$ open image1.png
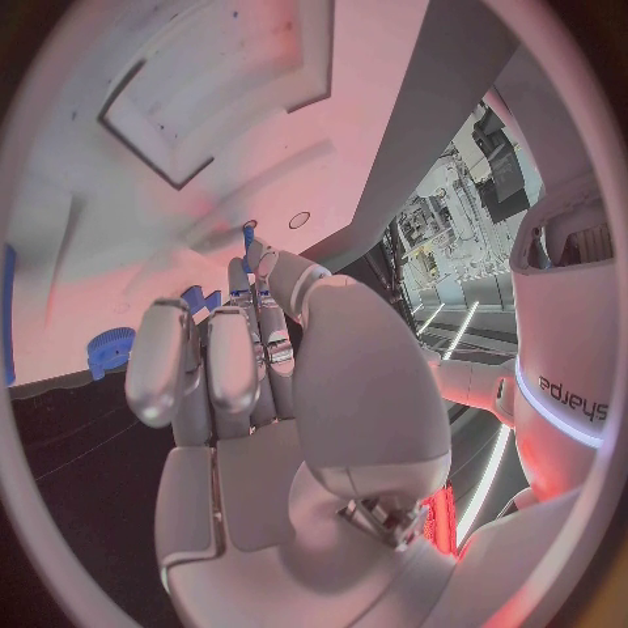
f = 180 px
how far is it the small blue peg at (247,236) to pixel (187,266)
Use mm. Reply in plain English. From the small blue peg at (247,236) to pixel (187,266) it is 55mm.
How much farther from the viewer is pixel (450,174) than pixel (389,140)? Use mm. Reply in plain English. The additional distance from the camera to pixel (450,174), beyond pixel (389,140), is 1612mm.
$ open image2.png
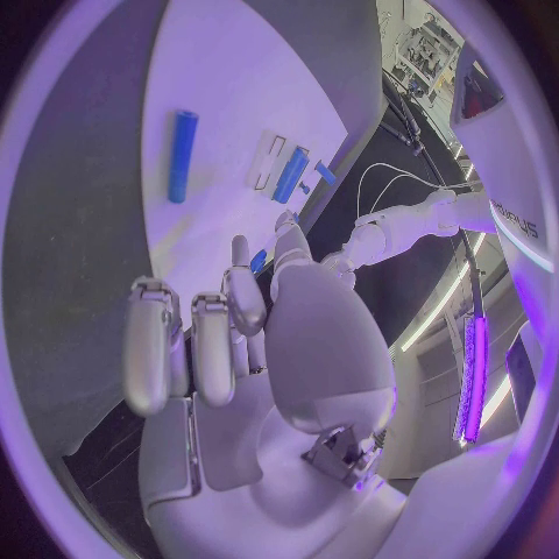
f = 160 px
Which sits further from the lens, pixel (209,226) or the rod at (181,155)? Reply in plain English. For the rod at (181,155) versus pixel (209,226), the deeper object is pixel (209,226).
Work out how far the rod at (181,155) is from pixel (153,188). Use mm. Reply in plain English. The distance of the rod at (181,155) from pixel (153,188) is about 32mm.
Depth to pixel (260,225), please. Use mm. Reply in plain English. Relative to the camera, pixel (260,225) sits at a depth of 281mm.
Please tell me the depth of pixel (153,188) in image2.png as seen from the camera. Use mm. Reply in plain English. Pixel (153,188) in image2.png is at a depth of 86mm.
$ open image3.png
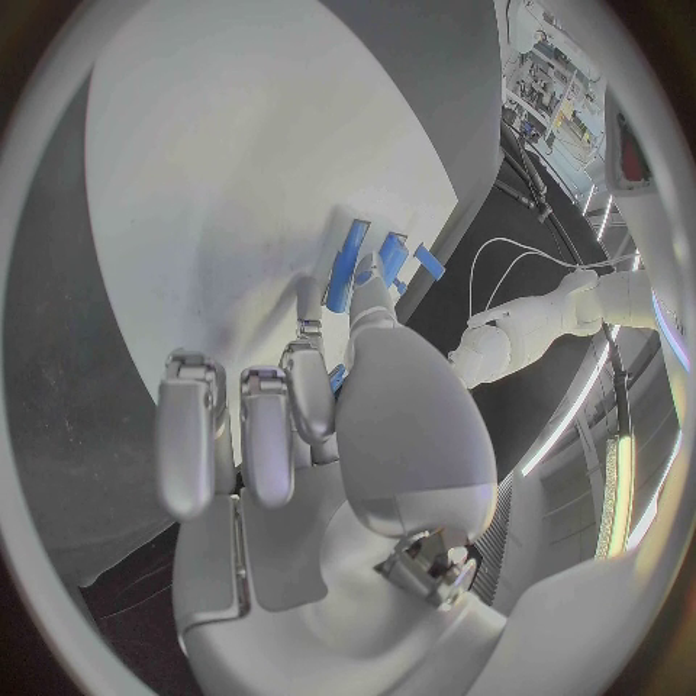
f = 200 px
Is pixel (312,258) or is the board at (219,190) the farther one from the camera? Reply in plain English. Between the board at (219,190) and pixel (312,258), the one that lies farther from the camera is pixel (312,258).
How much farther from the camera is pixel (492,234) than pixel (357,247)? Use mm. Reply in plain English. With pixel (357,247) set to zero depth, pixel (492,234) sits at 402mm.
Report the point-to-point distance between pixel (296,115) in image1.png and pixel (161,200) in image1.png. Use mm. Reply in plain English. A straight line from pixel (296,115) in image1.png to pixel (161,200) in image1.png would be 78mm long.
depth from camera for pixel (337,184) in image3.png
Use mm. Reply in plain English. Along the camera's viewing axis, pixel (337,184) in image3.png is 95mm out.
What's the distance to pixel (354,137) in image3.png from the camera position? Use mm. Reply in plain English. From where the picture was taken, pixel (354,137) in image3.png is about 80mm away.
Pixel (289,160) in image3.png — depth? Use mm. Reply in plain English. Pixel (289,160) in image3.png has a depth from the camera of 67mm.
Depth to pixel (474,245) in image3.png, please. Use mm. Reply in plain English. The distance from the camera to pixel (474,245) in image3.png comes out to 573mm.
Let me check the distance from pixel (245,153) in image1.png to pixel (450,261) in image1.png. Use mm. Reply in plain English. The Euclidean distance from pixel (245,153) in image1.png to pixel (450,261) in image1.png measures 3891mm.
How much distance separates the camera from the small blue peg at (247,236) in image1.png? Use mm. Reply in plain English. The z-distance from the camera to the small blue peg at (247,236) in image1.png is 125mm.
